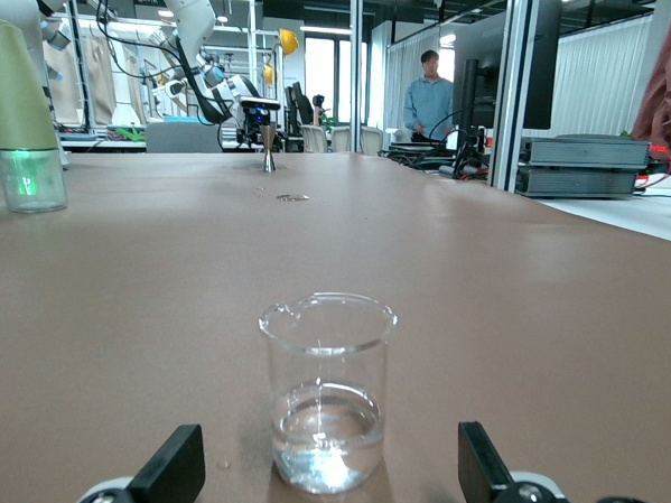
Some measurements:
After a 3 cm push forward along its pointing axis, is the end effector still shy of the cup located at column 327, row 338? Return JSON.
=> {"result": false}
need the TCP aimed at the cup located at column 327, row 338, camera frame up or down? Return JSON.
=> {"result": "up"}
